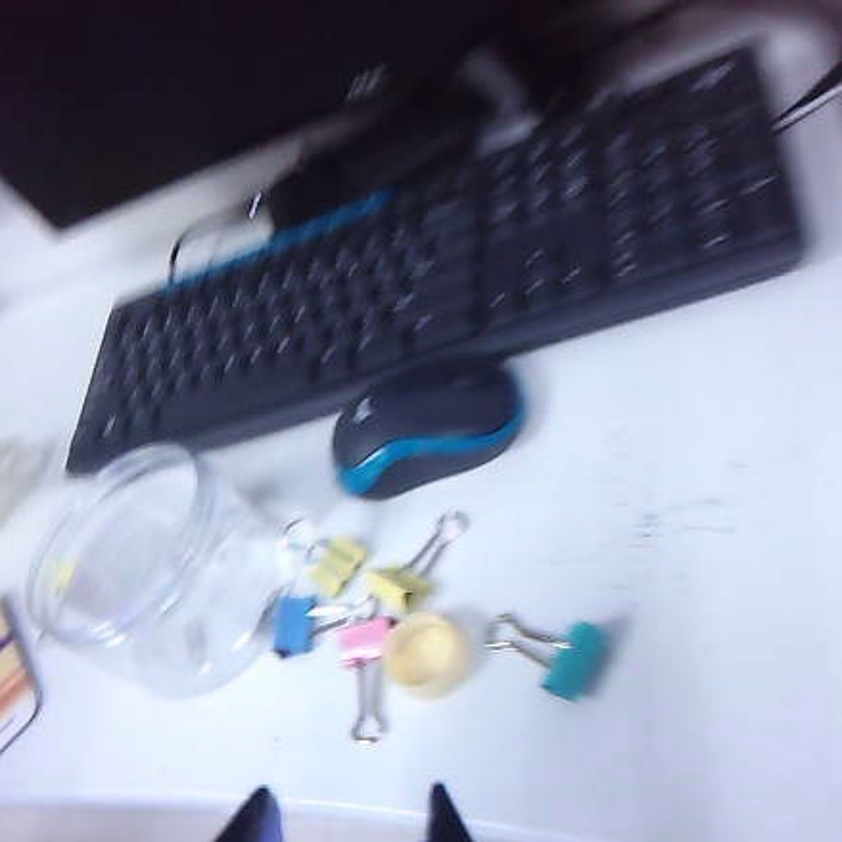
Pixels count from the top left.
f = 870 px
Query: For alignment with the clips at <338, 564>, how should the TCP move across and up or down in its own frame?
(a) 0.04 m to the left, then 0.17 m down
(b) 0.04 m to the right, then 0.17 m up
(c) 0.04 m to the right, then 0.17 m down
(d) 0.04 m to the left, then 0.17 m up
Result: a
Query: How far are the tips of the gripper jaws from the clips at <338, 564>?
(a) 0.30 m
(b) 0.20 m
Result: a
